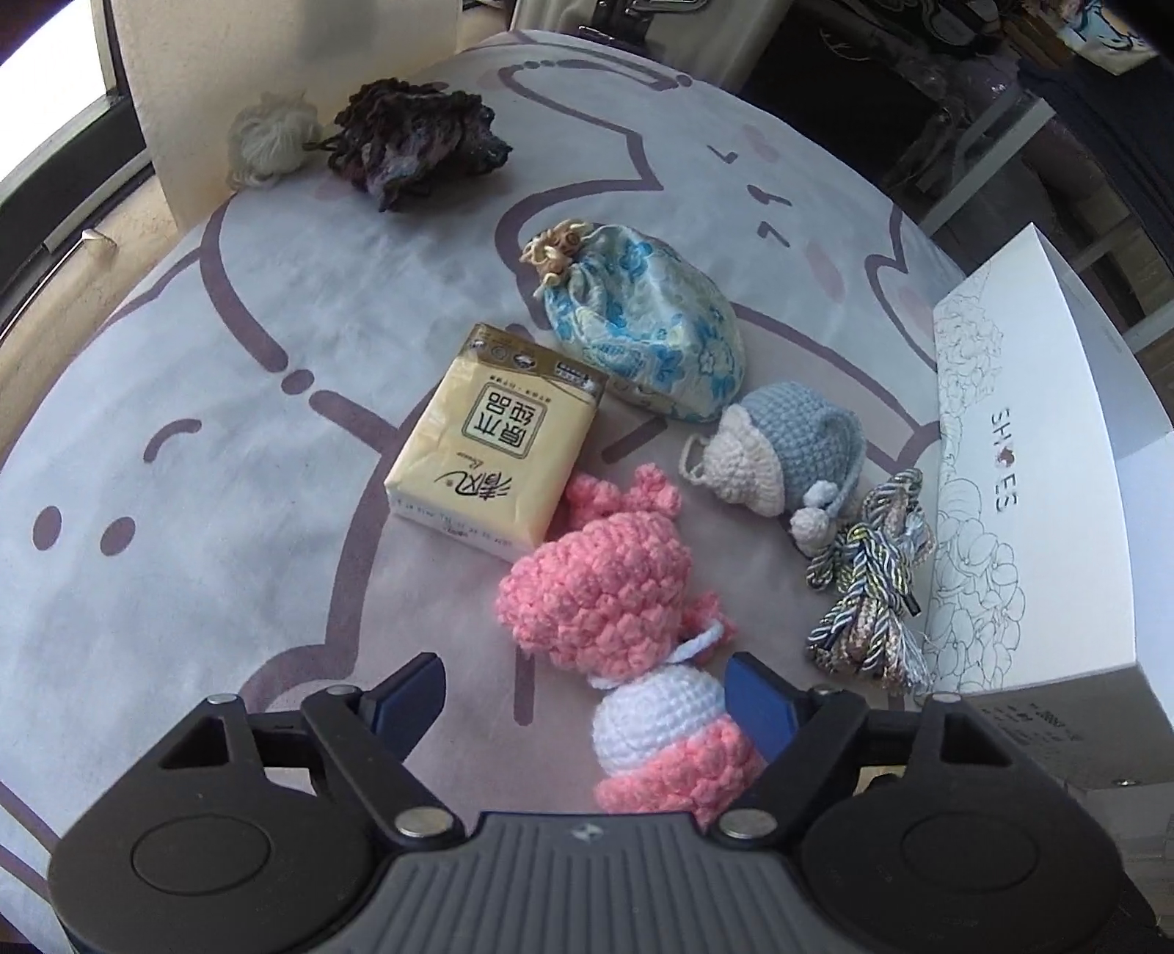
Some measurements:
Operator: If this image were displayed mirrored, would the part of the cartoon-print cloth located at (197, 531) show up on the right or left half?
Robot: Right.
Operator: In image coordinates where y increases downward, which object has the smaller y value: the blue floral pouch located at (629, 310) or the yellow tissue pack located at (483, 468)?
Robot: The blue floral pouch.
